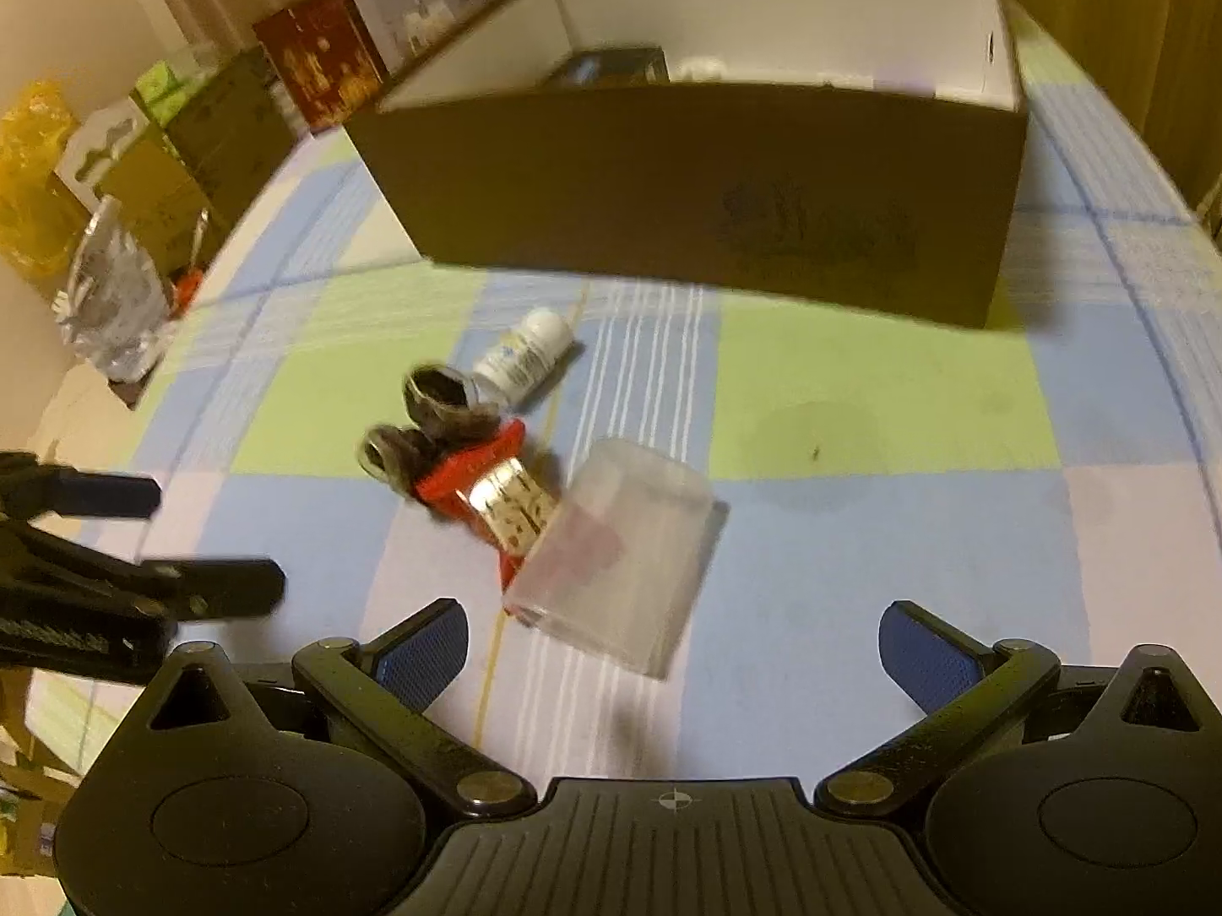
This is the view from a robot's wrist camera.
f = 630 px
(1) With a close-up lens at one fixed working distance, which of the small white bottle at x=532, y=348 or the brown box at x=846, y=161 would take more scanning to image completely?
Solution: the brown box
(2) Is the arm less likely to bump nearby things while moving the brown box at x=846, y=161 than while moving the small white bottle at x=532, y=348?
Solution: no
